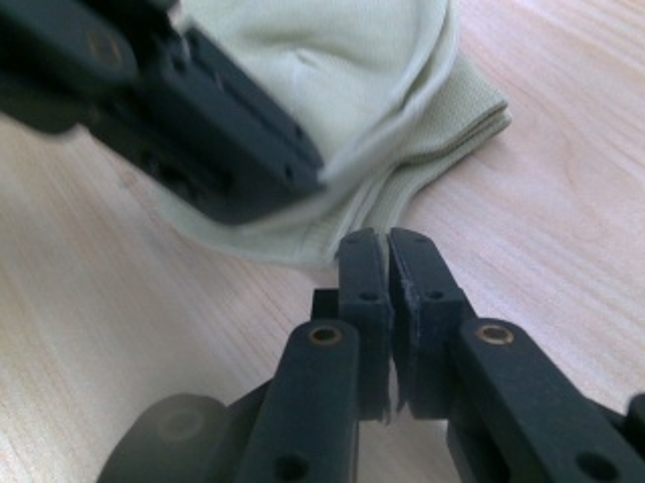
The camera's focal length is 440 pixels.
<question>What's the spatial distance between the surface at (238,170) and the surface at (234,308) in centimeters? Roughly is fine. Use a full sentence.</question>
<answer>The real-world distance between the surface at (238,170) and the surface at (234,308) is approximately 5 centimeters.</answer>
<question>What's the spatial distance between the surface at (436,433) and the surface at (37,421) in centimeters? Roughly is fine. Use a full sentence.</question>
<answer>The real-world distance between the surface at (436,433) and the surface at (37,421) is approximately 10 centimeters.</answer>
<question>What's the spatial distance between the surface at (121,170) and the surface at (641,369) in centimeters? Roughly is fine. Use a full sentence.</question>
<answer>The real-world distance between the surface at (121,170) and the surface at (641,369) is approximately 15 centimeters.</answer>
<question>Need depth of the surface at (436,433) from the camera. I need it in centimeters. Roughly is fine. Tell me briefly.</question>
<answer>The surface at (436,433) sits 10 centimeters from the camera.</answer>
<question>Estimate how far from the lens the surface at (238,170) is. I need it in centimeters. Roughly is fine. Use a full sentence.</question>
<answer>Seen from the camera, the surface at (238,170) lies at a depth of 8 centimeters.</answer>
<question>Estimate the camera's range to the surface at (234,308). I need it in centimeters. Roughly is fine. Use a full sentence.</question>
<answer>The image puts the surface at (234,308) at a depth of 12 centimeters.</answer>
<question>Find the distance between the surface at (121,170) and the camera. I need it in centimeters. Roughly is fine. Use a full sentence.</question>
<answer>The camera's distance to the surface at (121,170) comes out to 14 centimeters.</answer>
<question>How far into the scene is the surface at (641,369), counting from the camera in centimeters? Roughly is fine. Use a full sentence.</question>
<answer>The camera's distance to the surface at (641,369) comes out to 10 centimeters.</answer>
